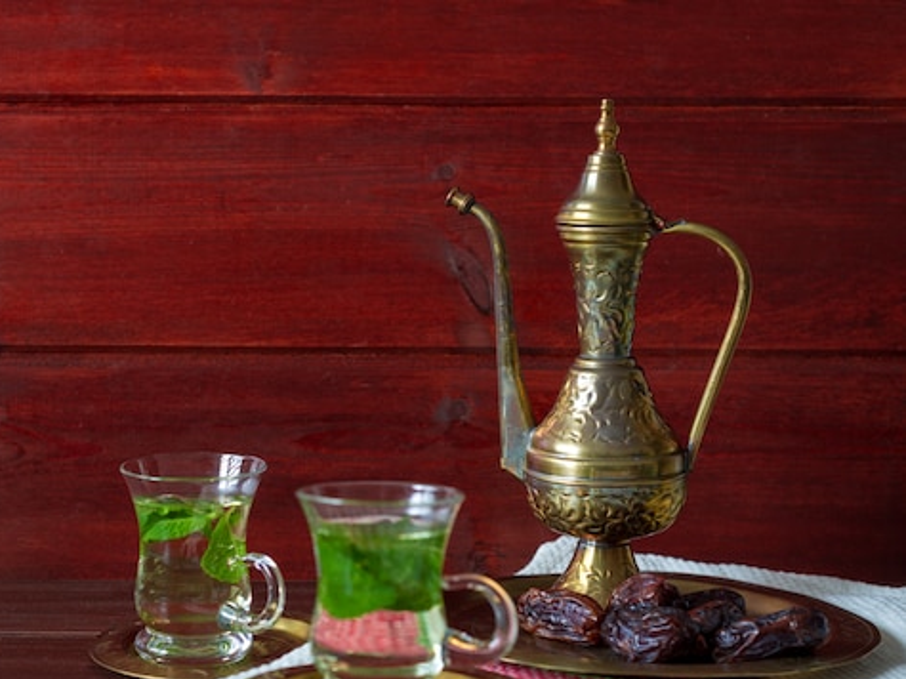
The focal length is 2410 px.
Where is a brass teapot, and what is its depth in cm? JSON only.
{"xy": [603, 386], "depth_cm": 104.3}
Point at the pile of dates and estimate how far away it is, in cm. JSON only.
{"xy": [670, 624], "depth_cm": 98.8}
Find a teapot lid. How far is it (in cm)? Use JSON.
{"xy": [605, 184], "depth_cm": 104.5}
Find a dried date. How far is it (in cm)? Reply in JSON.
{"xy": [771, 636], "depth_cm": 98.9}
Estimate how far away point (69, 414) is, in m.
1.270
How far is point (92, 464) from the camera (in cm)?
127.6
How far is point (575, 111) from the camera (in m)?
1.244
